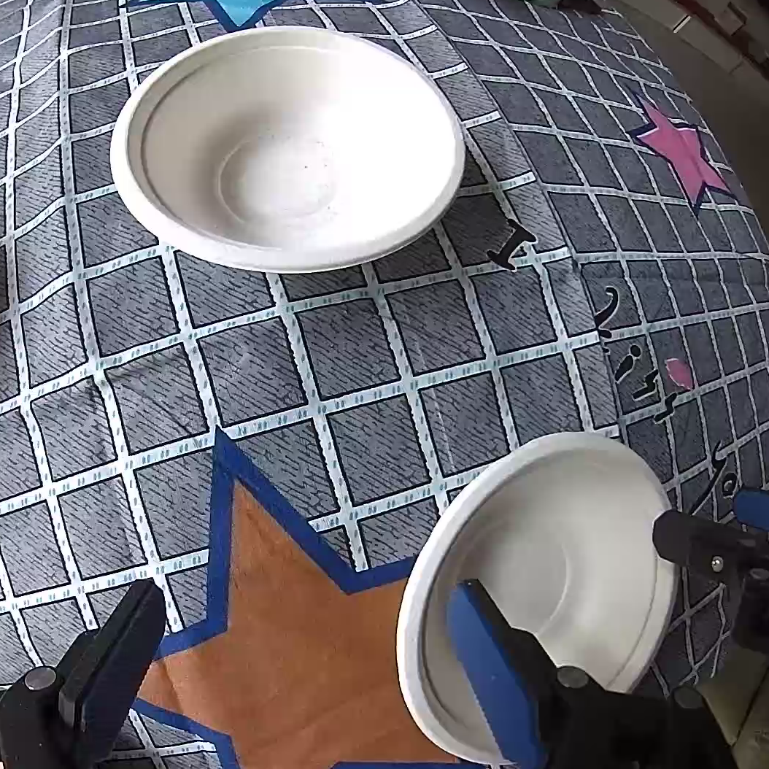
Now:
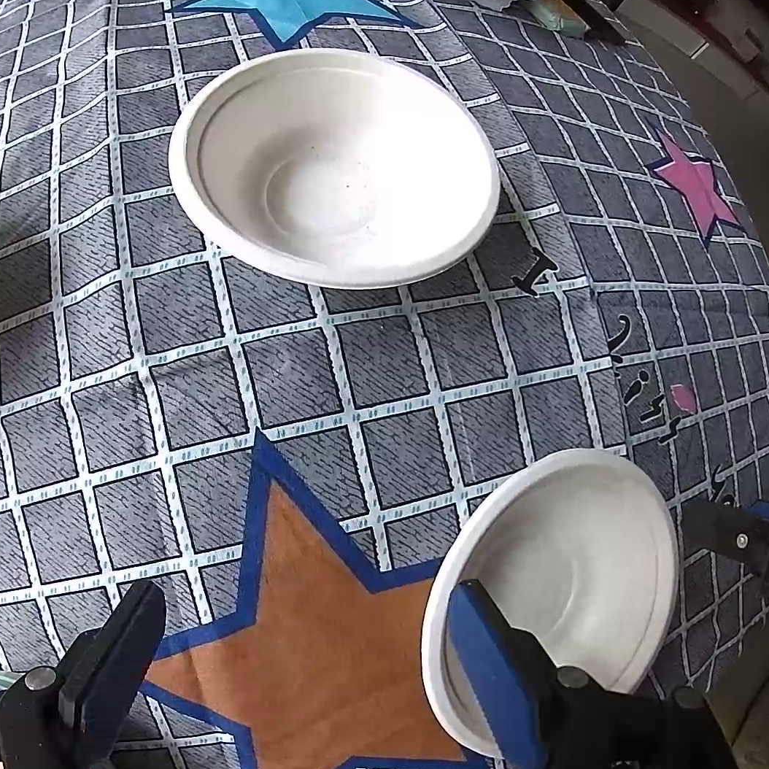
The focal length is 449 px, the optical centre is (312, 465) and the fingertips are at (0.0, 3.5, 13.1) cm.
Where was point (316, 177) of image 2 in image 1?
[271, 159]
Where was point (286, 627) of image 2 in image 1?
[259, 633]
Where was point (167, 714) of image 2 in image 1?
[147, 724]
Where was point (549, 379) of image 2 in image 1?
[532, 357]
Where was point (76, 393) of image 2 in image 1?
[35, 401]
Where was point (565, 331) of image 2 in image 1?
[547, 306]
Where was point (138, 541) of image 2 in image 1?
[103, 550]
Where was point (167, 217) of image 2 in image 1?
[119, 213]
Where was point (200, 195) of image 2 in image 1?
[141, 187]
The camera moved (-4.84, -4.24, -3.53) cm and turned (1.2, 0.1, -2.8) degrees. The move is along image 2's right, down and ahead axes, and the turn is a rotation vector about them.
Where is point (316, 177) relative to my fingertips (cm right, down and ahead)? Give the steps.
Same point in image 1: (271, 159)
Lens distortion: too large to triangulate
Depth by eye ≈ 24.1 cm
Right of the camera ≈ 0.2 cm
Down from the camera ≈ -18.2 cm
Offset = (right, down, depth) - fingertips = (0.2, -18.2, 24.1) - (0.0, 3.5, 13.1) = (0.2, -21.7, 11.0) cm
Is that point where the fingertips would close? no
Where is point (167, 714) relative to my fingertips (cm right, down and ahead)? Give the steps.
Same point in image 1: (147, 724)
Lens distortion: too large to triangulate
Depth by eye ≈ 24.0 cm
Right of the camera ≈ -9.2 cm
Down from the camera ≈ 15.7 cm
Offset = (right, down, depth) - fingertips = (-9.2, 15.7, 24.0) - (0.0, 3.5, 13.1) = (-9.2, 12.2, 10.9) cm
Is that point where the fingertips would close? no
